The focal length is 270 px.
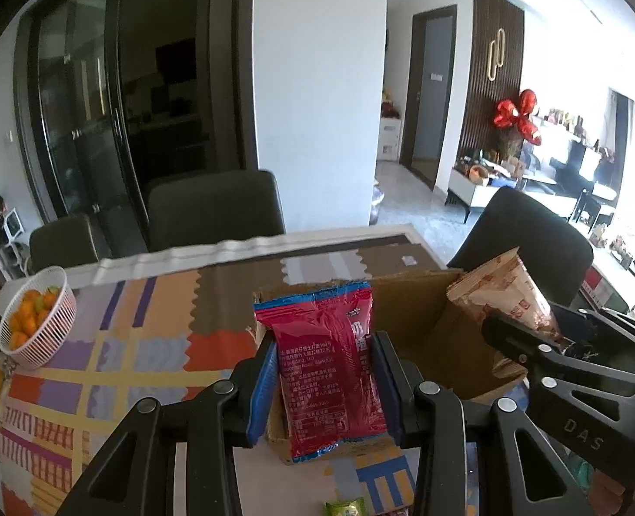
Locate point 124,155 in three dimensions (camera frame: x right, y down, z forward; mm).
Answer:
(-1046, -565, 1096)

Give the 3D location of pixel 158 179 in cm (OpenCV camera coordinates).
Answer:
(-198.0, -100.0, 282.2)

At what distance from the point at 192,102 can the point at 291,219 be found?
2470mm

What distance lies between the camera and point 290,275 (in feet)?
1.616

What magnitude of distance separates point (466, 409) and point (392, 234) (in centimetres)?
56.8

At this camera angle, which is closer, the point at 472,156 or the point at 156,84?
the point at 472,156

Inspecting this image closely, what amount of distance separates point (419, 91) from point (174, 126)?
297.8 cm

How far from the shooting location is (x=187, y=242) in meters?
0.638

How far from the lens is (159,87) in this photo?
2377 mm

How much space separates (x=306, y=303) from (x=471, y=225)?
242.4 centimetres

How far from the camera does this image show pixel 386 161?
334.4 centimetres

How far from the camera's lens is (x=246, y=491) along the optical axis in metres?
0.205

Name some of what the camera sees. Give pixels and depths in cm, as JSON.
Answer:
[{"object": "patterned tablecloth", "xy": [111, 366], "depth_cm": 31.5}, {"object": "open cardboard box", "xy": [416, 305], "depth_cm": 29.4}]

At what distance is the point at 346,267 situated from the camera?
0.512 m

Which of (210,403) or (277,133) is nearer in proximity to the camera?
(210,403)

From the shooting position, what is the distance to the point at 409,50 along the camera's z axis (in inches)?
94.08

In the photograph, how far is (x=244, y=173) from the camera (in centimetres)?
64.9

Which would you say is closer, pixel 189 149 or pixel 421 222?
pixel 421 222
